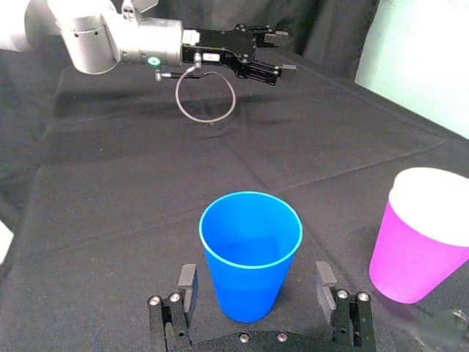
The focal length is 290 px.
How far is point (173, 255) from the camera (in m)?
0.260
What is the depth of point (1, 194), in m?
1.016
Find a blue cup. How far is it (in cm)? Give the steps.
Pixel: (251, 231)
Endpoints: (219, 302), (266, 194)
Apparent size = sqrt((266 - 219)^2 + (302 - 194)^2) = 118 px
Actual size: about 8.5 cm
Distance = focal length * actual size / apparent size = 290 * 8.5 / 118 = 20.9 cm
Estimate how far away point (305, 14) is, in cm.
79.7
